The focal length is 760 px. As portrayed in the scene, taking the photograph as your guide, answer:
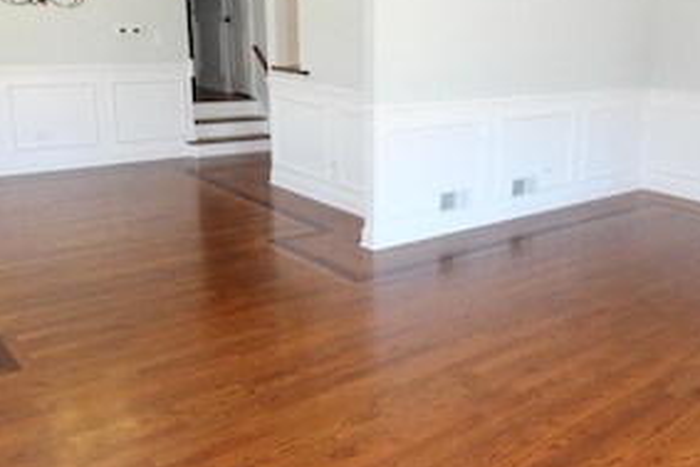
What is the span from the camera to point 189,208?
6.71 metres

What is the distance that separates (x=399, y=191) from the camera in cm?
565

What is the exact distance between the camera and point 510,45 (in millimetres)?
5907

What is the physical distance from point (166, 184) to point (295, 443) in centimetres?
483

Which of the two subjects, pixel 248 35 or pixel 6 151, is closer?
pixel 6 151

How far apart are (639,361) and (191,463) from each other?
7.20ft

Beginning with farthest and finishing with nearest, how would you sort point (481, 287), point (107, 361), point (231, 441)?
1. point (481, 287)
2. point (107, 361)
3. point (231, 441)

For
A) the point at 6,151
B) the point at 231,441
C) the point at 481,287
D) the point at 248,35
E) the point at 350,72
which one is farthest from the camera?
the point at 248,35

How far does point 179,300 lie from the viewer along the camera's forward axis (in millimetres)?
4700

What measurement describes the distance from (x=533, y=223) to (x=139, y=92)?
458 centimetres

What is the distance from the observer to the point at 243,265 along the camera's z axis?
17.3 feet

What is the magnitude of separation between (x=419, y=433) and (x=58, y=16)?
640cm

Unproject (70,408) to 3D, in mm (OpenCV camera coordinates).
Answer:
(-1177, 758, 3514)

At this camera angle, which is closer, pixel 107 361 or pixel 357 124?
pixel 107 361

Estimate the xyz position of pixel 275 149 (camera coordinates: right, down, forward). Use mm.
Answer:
(-665, -801, 7420)

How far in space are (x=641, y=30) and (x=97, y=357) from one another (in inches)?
217

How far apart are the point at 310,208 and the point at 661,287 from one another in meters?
3.09

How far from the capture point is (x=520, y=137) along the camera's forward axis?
6.22 m

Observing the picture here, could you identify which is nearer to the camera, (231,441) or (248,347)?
(231,441)

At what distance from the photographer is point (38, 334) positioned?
4294 millimetres

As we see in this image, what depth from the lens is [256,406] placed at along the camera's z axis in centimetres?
346

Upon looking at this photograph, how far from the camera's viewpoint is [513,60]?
235 inches

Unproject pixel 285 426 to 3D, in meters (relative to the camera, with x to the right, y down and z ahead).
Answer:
(-0.25, 0.82, 3.30)
